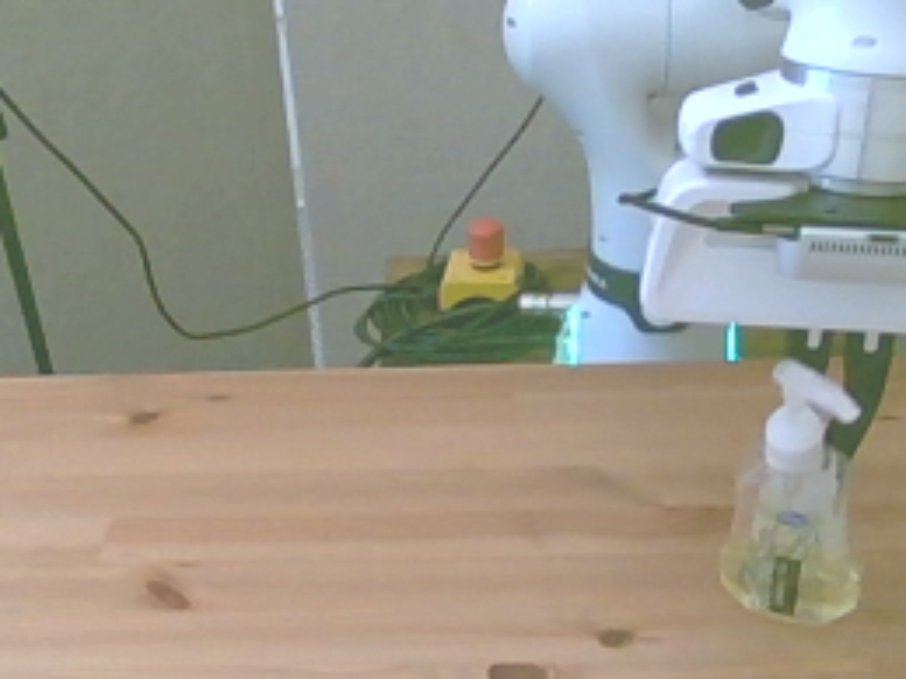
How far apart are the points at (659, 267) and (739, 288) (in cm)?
4.0
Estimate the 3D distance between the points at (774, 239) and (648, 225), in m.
0.059
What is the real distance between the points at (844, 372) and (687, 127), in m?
0.148
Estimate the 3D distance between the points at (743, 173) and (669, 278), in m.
0.063
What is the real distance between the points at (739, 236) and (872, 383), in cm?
10.2
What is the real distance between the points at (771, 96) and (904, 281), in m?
0.108
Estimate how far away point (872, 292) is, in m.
0.652
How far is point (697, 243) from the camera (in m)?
0.652
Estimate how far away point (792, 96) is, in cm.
61.1
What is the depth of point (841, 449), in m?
0.697
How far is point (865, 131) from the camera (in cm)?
59.6
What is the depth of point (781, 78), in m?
0.620
